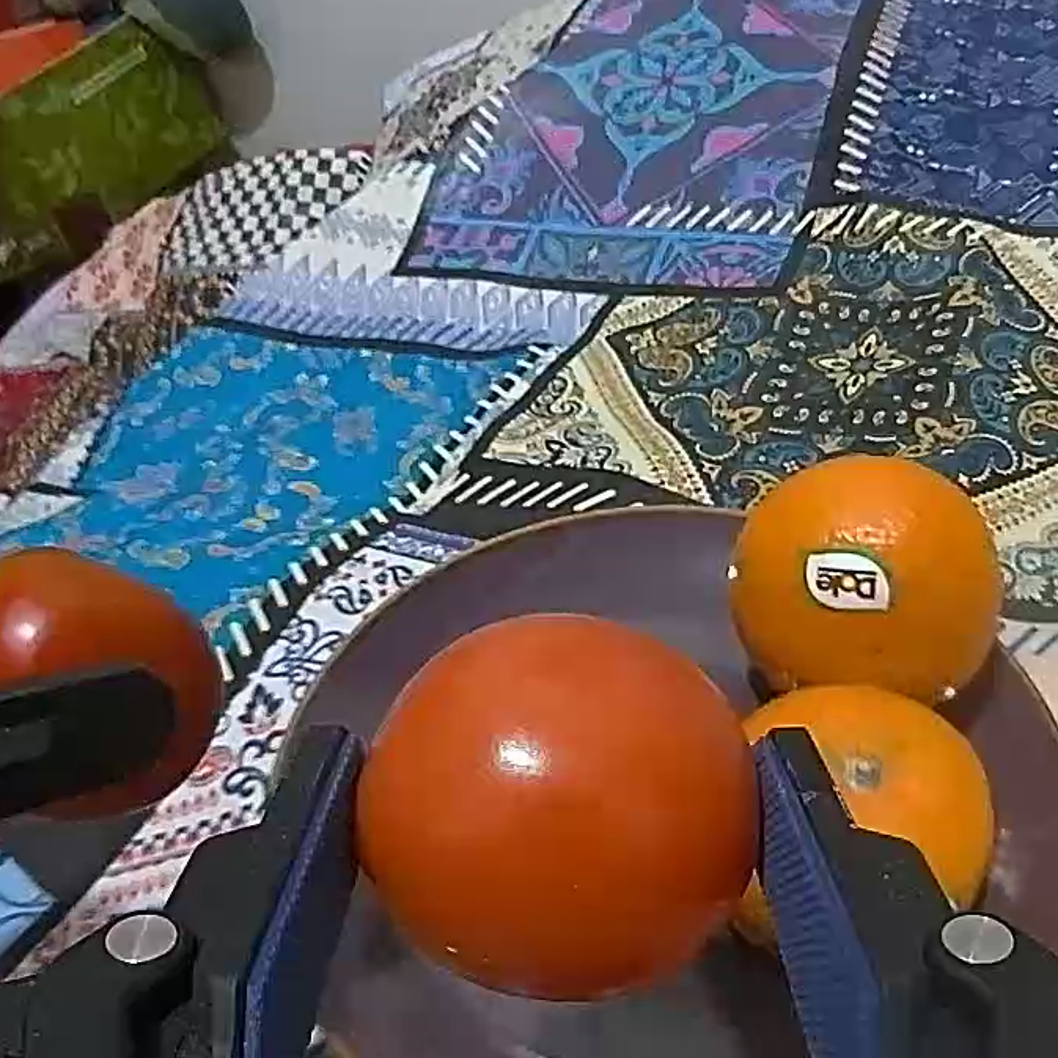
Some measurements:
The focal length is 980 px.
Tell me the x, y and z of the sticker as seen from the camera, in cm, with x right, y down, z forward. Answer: (6.5, 1.3, 20.8)
